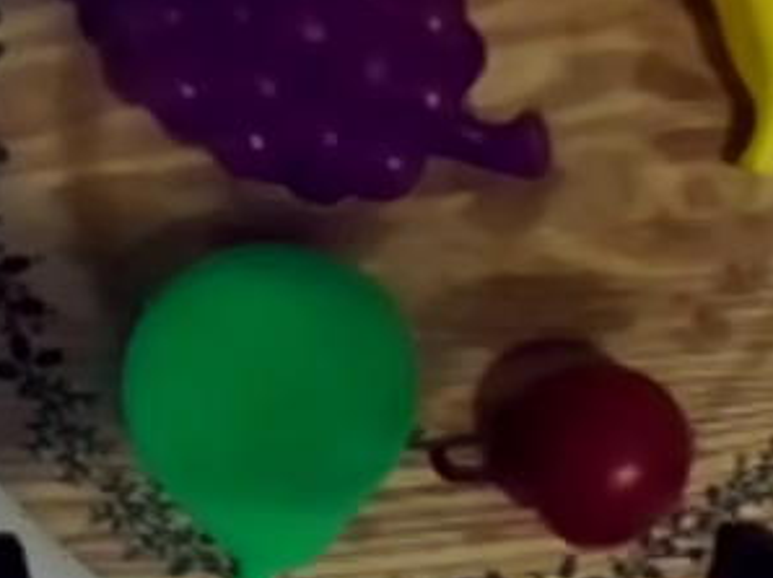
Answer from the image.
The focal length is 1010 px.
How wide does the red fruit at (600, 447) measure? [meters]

0.053 meters

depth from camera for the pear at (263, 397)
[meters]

0.228 meters

